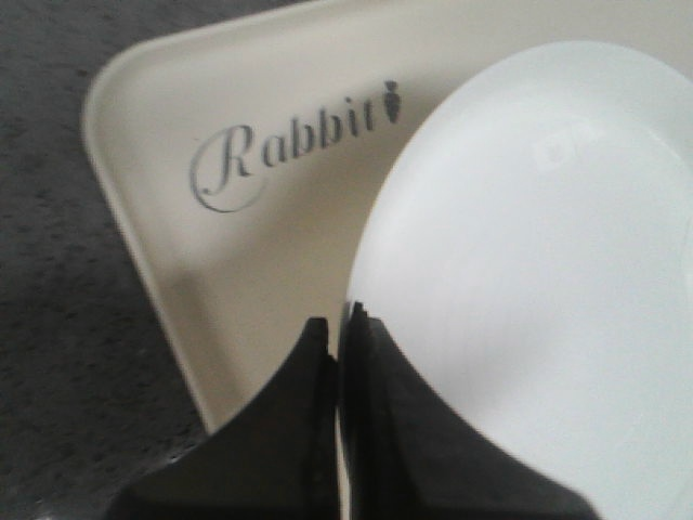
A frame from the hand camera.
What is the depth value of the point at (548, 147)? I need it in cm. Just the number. 16.7
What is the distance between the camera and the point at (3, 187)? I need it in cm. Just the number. 18.1
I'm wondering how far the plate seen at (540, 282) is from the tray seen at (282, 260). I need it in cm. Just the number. 9.5
